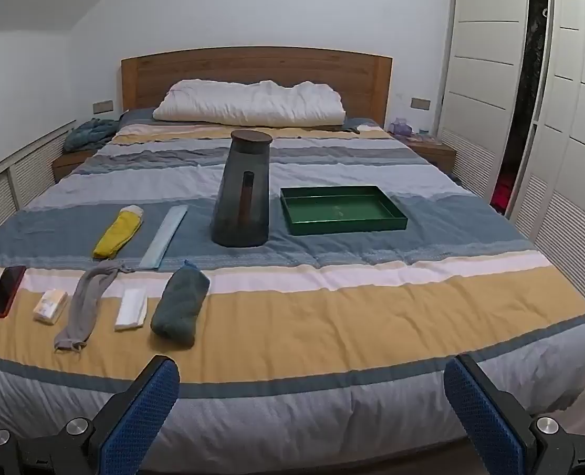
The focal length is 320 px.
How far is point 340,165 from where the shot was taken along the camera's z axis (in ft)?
4.07

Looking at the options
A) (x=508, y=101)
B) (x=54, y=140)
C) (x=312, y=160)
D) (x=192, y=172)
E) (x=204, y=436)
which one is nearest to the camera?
(x=204, y=436)

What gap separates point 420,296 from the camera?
58.8 cm

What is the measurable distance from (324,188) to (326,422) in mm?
682

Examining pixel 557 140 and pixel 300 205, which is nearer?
pixel 300 205

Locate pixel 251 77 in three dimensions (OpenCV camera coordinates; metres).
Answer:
(-0.285, -1.074, 1.989)

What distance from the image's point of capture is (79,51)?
169.1 cm

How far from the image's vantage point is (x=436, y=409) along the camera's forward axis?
44.6cm

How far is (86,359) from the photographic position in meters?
0.41

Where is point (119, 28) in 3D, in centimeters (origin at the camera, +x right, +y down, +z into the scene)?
(-121.0, -147.6, 168.5)

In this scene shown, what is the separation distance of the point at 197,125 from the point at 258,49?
69.9cm

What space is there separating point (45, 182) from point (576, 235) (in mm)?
3123

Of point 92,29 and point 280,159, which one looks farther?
point 92,29

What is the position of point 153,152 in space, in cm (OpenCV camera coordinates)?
(-63.6, -39.8, 136.9)

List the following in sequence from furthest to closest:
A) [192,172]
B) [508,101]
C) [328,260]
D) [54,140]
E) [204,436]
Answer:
[54,140]
[508,101]
[192,172]
[328,260]
[204,436]

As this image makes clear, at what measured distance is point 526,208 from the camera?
1517 mm

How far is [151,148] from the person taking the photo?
4.708ft

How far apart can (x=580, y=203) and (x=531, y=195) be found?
37.4cm

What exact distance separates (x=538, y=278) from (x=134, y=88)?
241.4cm

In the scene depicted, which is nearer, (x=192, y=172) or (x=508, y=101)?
(x=192, y=172)

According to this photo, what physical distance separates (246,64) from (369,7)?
97.1 centimetres

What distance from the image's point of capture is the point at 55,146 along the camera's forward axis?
1.79 m

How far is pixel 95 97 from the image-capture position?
75.70 inches
